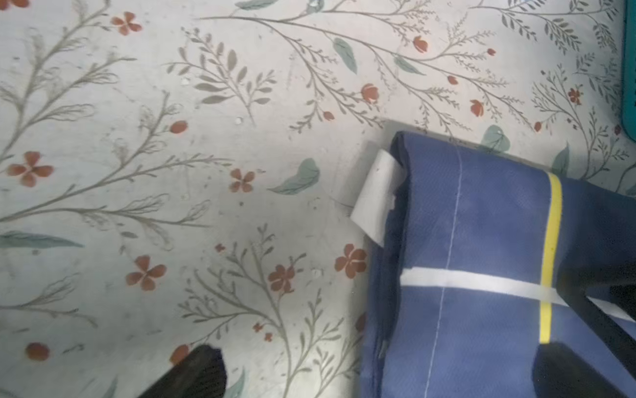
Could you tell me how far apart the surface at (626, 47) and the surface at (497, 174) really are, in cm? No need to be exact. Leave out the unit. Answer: 21
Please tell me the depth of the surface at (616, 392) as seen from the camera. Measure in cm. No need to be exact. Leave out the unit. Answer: 6
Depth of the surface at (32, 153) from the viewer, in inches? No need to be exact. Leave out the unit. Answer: 6
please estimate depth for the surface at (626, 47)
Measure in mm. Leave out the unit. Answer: 234
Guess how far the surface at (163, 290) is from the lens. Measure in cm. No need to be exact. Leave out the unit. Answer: 16
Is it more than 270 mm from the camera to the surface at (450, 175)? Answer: no
